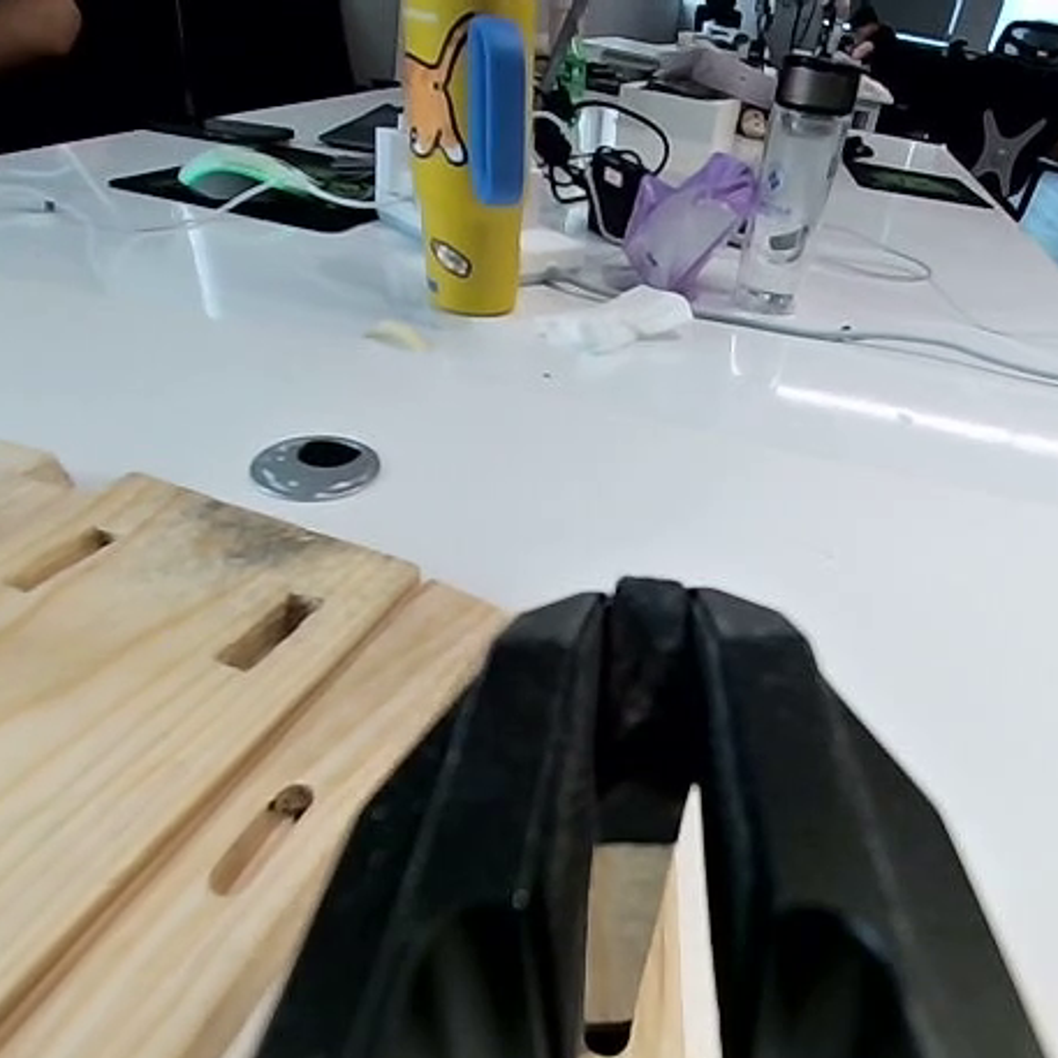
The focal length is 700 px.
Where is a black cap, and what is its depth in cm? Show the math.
Pixel: (818, 86)
Edges: (778, 79), (856, 91)
Apparent span = √((856 − 778)² + (91 − 79)²) = 79 px
True span ≈ 5.9 cm
Depth = focal length × true span / apparent span = 700 × 5.9 / 79 = 52.3 cm
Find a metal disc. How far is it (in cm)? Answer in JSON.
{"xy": [304, 468], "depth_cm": 32.2}
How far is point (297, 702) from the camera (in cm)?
20.2
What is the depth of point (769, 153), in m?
0.566
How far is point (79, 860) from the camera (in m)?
0.161
